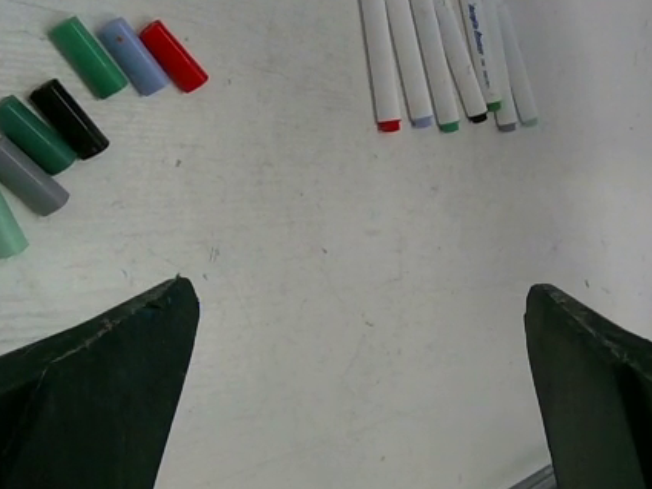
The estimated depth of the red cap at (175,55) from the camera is 10 inches.
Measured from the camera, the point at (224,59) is 11 inches away.
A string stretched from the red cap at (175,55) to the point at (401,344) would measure 8 inches.
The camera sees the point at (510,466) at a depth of 19 inches.
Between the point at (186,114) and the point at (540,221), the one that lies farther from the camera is the point at (540,221).
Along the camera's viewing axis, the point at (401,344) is 15 inches out.
